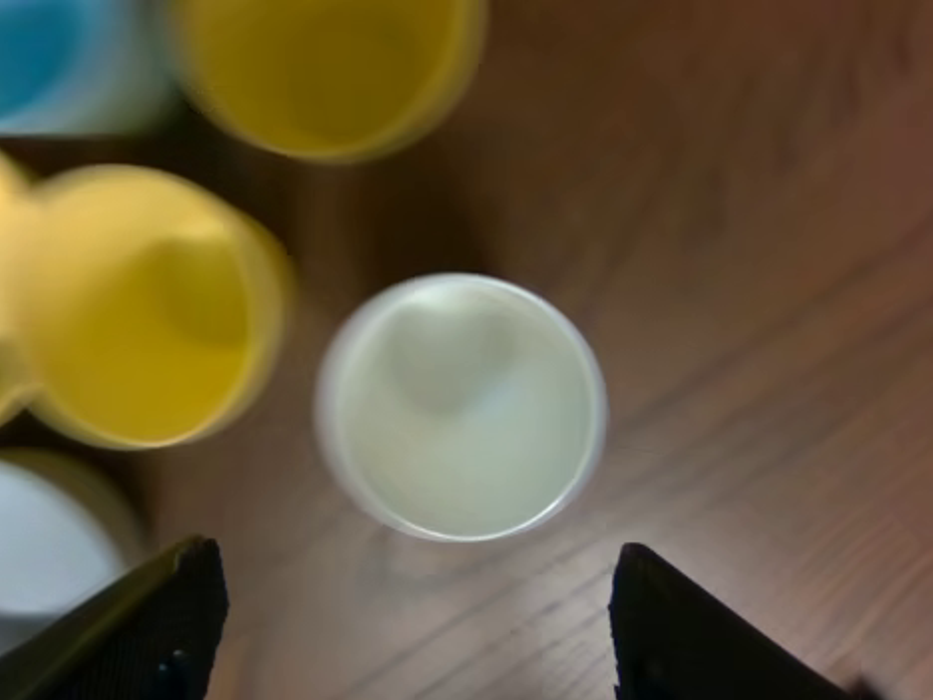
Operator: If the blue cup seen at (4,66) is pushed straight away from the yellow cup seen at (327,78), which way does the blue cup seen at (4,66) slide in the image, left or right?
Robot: left
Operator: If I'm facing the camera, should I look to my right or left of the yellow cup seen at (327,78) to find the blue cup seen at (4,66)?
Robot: right
